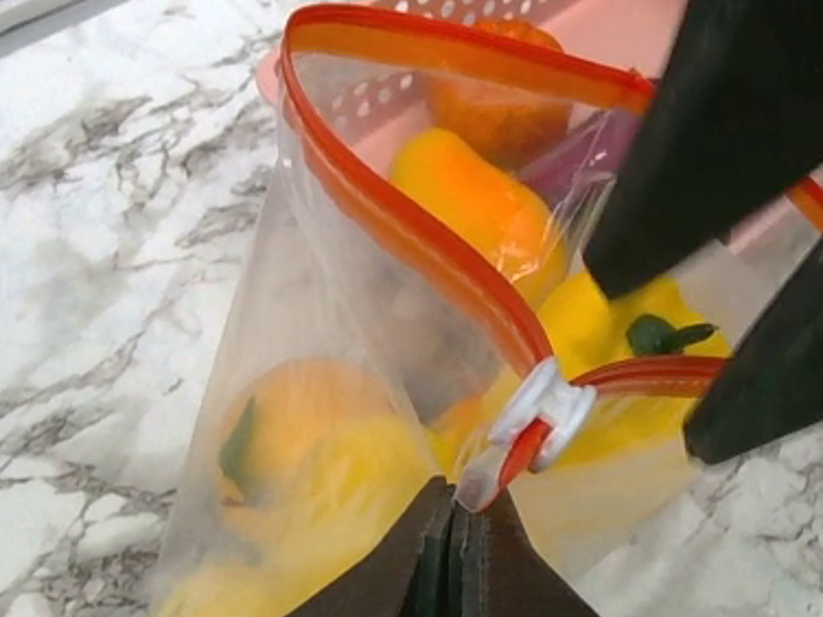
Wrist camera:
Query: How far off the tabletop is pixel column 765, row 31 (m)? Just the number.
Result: 0.279
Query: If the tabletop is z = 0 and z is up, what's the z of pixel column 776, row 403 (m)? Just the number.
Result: 0.267
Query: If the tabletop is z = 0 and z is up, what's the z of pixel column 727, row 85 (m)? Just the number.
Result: 0.270
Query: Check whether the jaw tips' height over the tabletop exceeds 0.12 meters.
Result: Yes.
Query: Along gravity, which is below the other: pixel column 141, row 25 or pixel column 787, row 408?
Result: pixel column 141, row 25
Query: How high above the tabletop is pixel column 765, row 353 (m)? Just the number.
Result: 0.272
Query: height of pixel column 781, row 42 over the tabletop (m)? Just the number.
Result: 0.276
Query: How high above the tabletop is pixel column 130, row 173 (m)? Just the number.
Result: 0.000
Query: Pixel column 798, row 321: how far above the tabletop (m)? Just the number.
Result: 0.278
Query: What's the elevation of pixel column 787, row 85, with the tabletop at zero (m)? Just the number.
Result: 0.268
